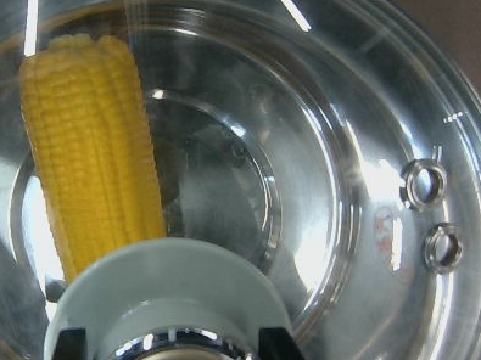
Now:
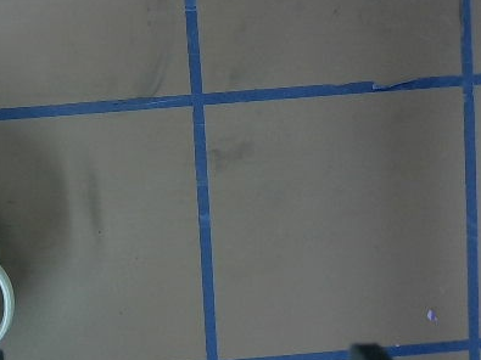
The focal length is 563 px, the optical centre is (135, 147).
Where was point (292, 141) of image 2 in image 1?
out of view
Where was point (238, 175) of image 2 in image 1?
out of view
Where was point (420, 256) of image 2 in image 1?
out of view
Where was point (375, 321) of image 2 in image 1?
out of view
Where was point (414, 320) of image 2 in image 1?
out of view
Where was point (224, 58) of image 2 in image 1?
out of view
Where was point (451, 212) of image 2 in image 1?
out of view
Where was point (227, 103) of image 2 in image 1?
out of view
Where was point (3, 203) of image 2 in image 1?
hidden
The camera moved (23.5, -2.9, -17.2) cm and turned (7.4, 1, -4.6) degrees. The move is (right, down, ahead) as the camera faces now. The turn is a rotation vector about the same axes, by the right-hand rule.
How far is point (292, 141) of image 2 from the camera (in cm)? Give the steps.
In image 1: out of view, so can't triangulate
Depth ≈ 49.0 cm
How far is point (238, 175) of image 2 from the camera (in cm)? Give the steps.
In image 1: out of view, so can't triangulate
Depth ≈ 49.1 cm
